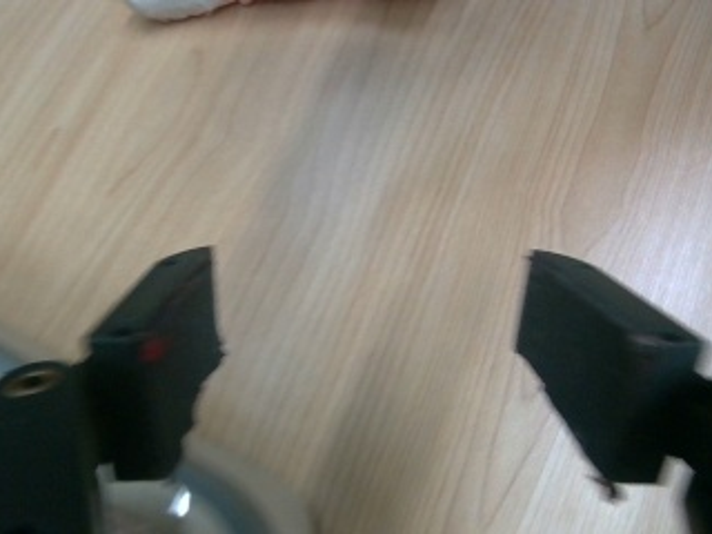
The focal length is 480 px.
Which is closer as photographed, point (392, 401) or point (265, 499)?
point (265, 499)

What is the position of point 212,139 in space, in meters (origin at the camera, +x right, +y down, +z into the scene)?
(-0.077, -0.068, 0.254)

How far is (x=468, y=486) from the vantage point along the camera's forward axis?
0.611 feet

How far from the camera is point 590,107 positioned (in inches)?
9.04

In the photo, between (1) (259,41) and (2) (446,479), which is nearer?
(2) (446,479)

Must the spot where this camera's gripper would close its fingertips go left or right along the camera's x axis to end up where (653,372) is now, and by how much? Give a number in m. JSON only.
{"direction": "right", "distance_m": 0.040}

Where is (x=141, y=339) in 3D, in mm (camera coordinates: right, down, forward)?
(-31, 11, 68)

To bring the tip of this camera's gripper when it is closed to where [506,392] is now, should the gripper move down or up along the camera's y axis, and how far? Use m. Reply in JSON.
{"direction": "down", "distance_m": 0.042}

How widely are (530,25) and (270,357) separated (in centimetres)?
20.8

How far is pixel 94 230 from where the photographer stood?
0.25 metres

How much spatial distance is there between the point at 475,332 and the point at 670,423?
130 mm

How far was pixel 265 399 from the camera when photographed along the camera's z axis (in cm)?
20.6

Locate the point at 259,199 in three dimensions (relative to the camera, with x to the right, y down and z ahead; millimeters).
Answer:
(-48, -34, 238)

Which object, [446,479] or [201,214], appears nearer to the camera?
[446,479]

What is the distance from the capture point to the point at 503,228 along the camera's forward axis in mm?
217

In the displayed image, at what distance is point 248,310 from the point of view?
0.22 metres

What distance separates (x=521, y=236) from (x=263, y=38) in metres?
0.18

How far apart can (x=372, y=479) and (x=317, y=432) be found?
1.13 inches

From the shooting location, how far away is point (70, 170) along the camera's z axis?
26.1 centimetres

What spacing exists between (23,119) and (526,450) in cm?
32.3

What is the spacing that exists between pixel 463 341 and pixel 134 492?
0.15 metres

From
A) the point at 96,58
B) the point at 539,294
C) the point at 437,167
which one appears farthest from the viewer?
the point at 96,58

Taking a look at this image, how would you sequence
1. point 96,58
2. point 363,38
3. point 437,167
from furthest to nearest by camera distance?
point 96,58
point 363,38
point 437,167

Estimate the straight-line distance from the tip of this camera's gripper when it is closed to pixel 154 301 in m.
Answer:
0.05

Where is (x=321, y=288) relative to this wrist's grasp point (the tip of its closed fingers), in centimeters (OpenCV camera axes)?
(-1.8, 0.2, 10.5)

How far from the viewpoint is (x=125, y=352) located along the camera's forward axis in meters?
0.07

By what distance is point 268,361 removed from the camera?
0.694ft
